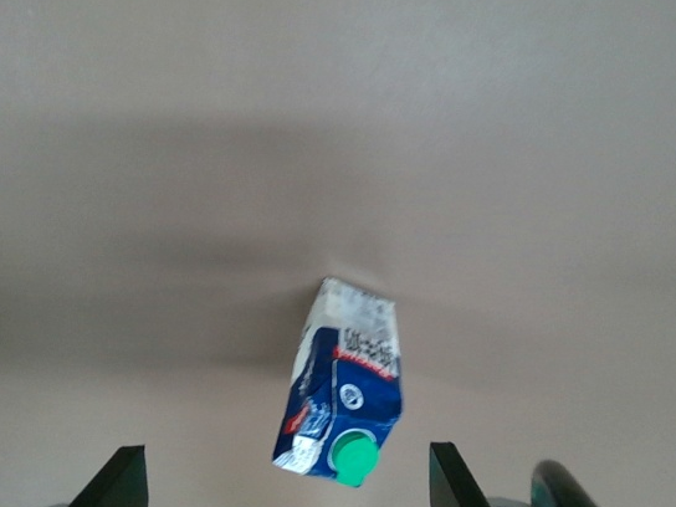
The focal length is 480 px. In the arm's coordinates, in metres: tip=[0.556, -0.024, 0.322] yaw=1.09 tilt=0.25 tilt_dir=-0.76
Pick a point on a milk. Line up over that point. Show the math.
Milk: pixel (342, 387)
Going straight down, the gripper lands at: (328, 221)
Error right in the image ~ 0.017 m
Error up in the image ~ -0.071 m
Image right, in the arm's axes = (cos(yaw), sin(yaw)) = (cos(1.09), sin(1.09)) = (0.462, 0.887)
Image up, in the arm's axes = (-sin(yaw), cos(yaw)) = (-0.887, 0.462)
Move = error right * image right + error up * image up = 0.017 * (0.462, 0.887) + (-0.071) * (-0.887, 0.462) = (0.071, -0.018) m
Goal = tip + move = (0.556, -0.024) + (0.071, -0.018) = (0.627, -0.042) m
Distance to move = sqrt(0.071**2 + (-0.018)**2) = 0.073 m
Lined up before moving (within 0.02 m)? 0.073 >= 0.02, so no
